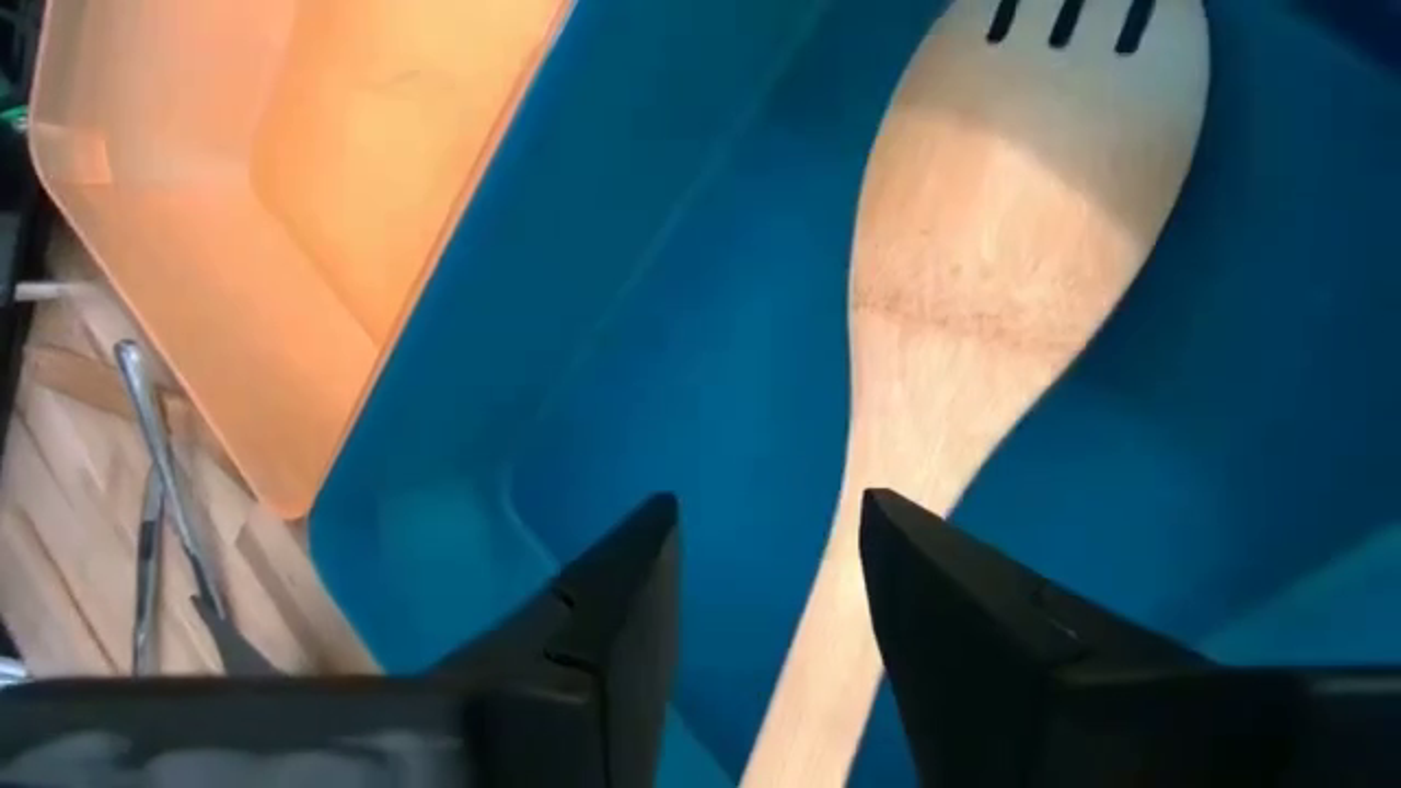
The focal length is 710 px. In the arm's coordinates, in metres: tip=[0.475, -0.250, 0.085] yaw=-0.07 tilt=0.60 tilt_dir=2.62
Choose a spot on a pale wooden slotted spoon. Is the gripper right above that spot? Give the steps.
Pale wooden slotted spoon: pixel (997, 287)
Where the gripper would land: (868, 468)
Offset right in the image ~ 0.023 m
Offset up in the image ~ 0.036 m
Image right, in the arm's axes = (cos(yaw), sin(yaw)) = (cos(-0.07), sin(-0.07)) = (0.998, -0.070)
Image up, in the arm's axes = (-sin(yaw), cos(yaw)) = (0.070, 0.998)
Move = offset right * image right + offset up * image up = 0.023 * (0.998, -0.070) + 0.036 * (0.070, 0.998) = (0.025, 0.034) m
Target = tip + move = (0.475, -0.250) + (0.025, 0.034) = (0.500, -0.216) m
Distance to move = sqrt(0.025**2 + 0.034**2) = 0.042 m
Lined up (within 0.02 m)? 0.042 >= 0.02, so no
